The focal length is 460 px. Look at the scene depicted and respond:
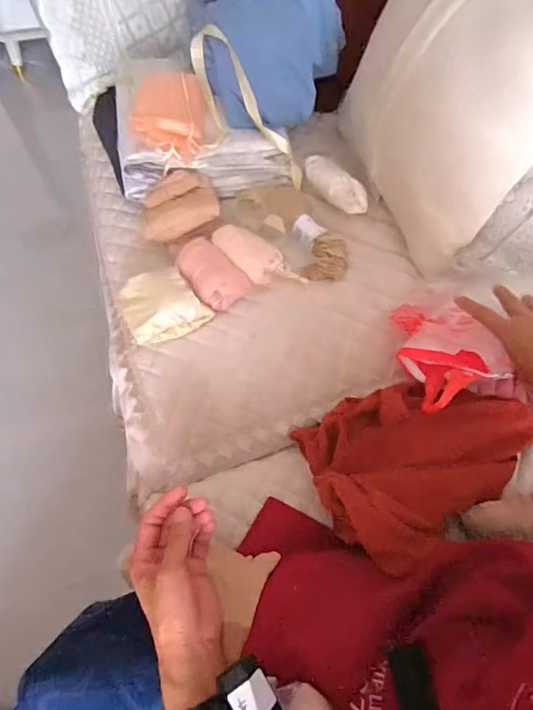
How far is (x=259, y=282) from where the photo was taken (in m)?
0.681

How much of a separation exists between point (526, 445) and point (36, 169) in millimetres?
2388

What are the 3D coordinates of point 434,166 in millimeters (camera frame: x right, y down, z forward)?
(229, -251, 628)

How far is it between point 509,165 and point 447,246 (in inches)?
4.92

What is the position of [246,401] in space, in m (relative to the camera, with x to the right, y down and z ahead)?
(-0.026, 0.067, 0.633)

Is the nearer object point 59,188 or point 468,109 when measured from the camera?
point 468,109

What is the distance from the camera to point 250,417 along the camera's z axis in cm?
62.5

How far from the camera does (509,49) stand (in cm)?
52.5

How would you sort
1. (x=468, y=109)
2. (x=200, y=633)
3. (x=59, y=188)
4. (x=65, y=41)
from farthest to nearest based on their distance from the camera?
(x=59, y=188)
(x=65, y=41)
(x=468, y=109)
(x=200, y=633)

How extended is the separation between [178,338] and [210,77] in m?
0.443

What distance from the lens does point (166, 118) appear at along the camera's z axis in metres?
0.738

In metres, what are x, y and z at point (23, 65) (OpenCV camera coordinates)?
(-0.920, -1.097, 1.989)

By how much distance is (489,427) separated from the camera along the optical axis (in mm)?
595

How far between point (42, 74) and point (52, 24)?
1.234 meters

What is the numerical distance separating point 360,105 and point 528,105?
266 millimetres

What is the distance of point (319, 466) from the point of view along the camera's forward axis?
551 millimetres

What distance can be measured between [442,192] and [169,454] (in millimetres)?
513

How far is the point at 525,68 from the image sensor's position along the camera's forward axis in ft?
1.716

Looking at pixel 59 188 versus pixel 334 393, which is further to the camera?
pixel 59 188

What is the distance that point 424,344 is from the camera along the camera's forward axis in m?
0.596

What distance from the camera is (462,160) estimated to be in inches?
23.40

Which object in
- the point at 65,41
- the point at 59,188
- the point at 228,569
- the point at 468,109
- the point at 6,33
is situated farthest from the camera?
the point at 59,188

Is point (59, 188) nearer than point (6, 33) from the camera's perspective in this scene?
No
